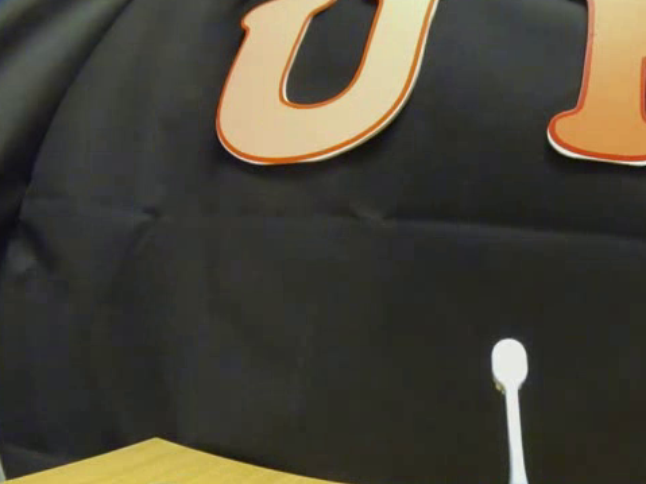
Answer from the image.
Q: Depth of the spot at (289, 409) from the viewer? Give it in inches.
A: About 18.2 in
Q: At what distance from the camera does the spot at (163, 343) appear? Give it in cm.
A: About 53.9 cm
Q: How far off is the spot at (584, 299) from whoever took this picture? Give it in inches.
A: About 13.9 in
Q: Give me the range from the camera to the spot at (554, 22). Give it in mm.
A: About 406 mm
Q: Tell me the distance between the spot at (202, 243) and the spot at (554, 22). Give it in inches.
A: About 20.1 in
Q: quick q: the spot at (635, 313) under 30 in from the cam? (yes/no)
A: Yes
